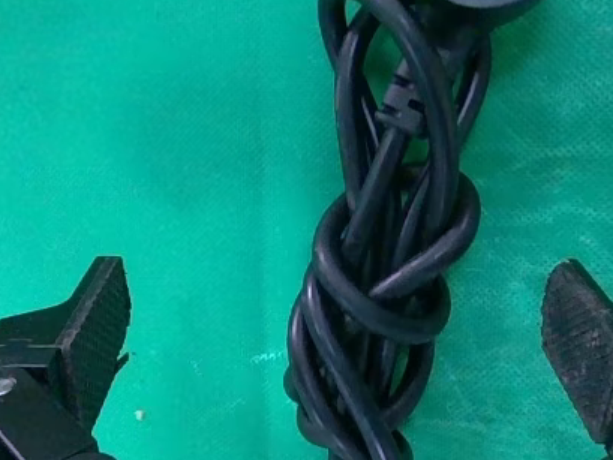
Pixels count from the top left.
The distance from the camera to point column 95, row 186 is 20.8 centimeters.
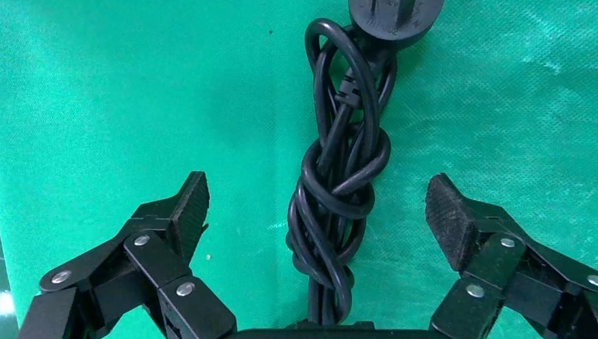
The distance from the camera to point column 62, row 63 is 22.8 centimeters.
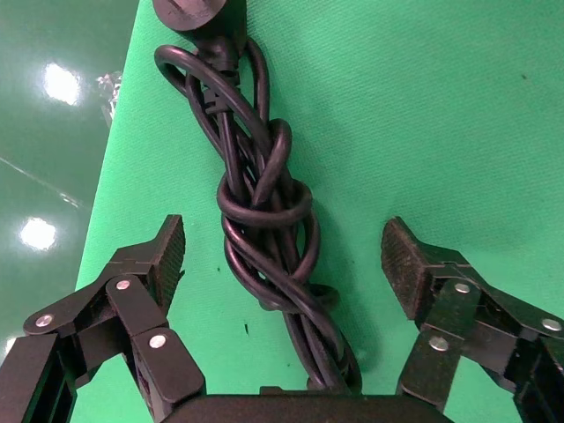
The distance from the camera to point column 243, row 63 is 17.0 centimeters.
